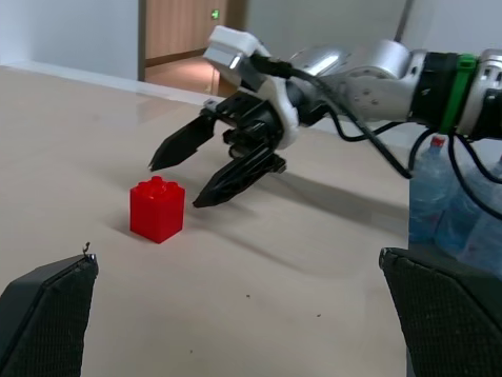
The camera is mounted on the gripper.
the red cube measured width: 4.0 cm
the red cube z distance from camera: 30.6 cm
